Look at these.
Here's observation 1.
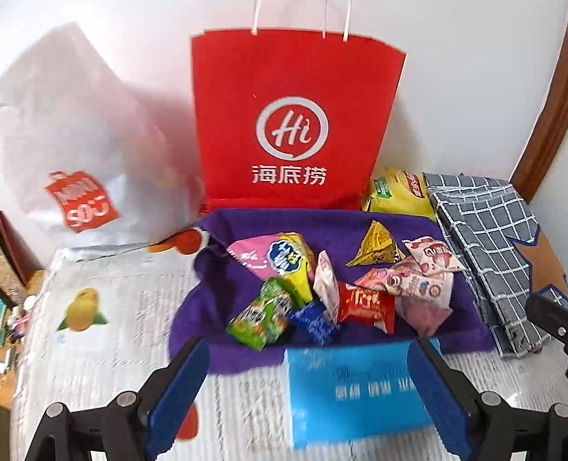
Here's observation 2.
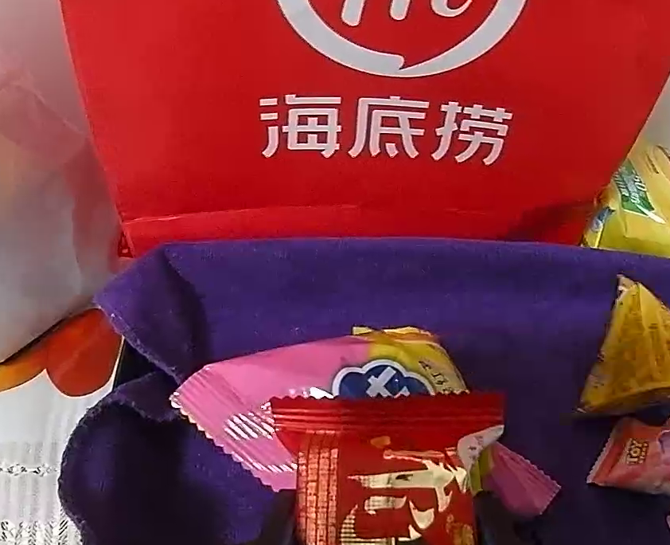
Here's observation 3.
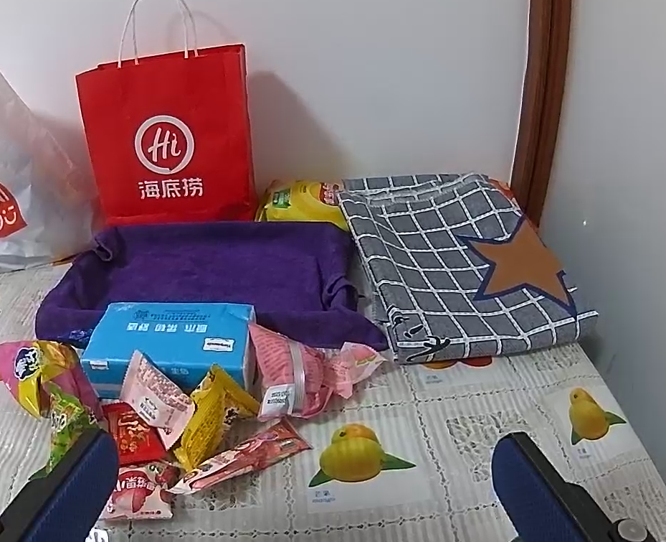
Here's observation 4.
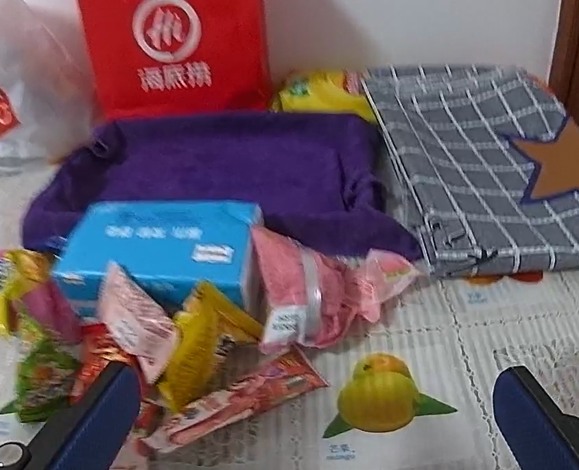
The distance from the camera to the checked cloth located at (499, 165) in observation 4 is 42 cm.
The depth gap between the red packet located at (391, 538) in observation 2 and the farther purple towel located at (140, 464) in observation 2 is 5 cm.
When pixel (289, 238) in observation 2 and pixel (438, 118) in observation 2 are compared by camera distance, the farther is pixel (289, 238) in observation 2.
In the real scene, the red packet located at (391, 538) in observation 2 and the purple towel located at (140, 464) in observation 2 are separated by 10 cm, point to point.
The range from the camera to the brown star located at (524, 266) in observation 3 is 53 cm.
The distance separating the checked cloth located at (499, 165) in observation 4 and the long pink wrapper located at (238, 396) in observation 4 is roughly 36 cm.
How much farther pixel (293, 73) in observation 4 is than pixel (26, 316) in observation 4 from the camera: 31 cm.
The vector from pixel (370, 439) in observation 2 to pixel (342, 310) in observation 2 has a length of 11 cm.
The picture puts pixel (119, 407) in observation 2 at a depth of 15 cm.
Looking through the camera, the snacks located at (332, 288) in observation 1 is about 28 cm away.
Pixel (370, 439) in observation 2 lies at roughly 11 cm from the camera.
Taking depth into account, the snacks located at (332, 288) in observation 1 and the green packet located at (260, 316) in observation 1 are 8 cm apart.
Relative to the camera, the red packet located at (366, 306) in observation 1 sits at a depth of 30 cm.
